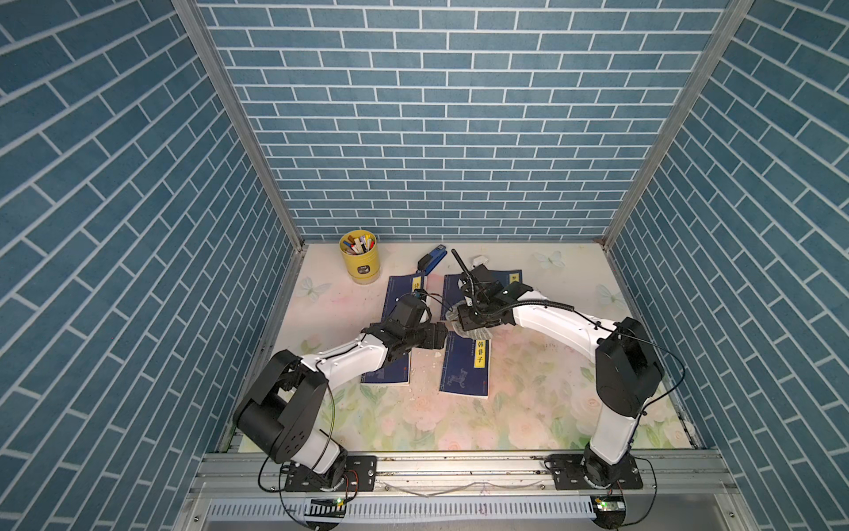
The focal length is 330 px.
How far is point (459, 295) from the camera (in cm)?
106.0
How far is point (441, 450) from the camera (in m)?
0.788
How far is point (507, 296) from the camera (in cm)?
66.1
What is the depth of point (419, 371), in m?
0.910
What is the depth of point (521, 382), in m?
0.897
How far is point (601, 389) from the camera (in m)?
0.513
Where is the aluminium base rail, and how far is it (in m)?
(389, 475), 0.764 m
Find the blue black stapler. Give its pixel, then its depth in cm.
(426, 264), 110.8 cm
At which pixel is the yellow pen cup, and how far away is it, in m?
(361, 257), 1.004 m
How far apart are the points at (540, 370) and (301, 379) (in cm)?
66.8
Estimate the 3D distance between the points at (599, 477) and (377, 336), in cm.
52.9
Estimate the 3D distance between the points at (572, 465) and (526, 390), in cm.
19.4
